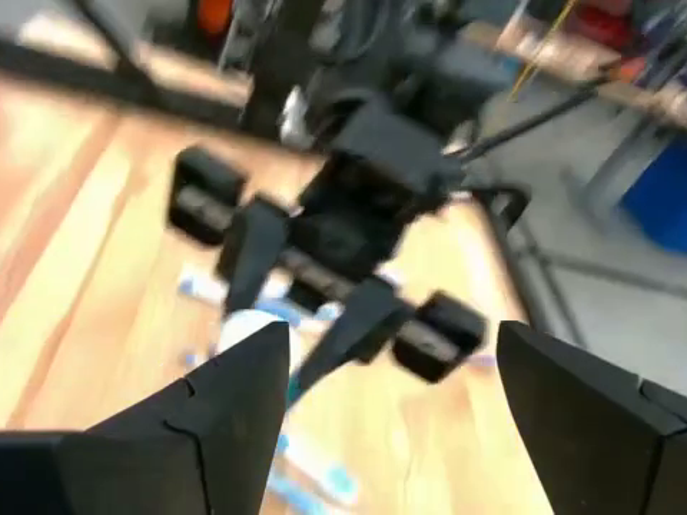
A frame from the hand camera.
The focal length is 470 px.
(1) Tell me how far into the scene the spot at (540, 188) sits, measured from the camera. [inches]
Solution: 118.1 in
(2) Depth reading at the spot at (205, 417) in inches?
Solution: 2.5 in
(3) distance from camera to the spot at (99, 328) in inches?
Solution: 15.2 in
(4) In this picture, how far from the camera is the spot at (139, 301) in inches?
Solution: 16.4 in
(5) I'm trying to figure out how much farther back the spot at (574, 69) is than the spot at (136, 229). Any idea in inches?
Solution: 66.7 in
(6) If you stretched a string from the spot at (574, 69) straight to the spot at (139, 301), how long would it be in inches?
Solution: 93.2 in
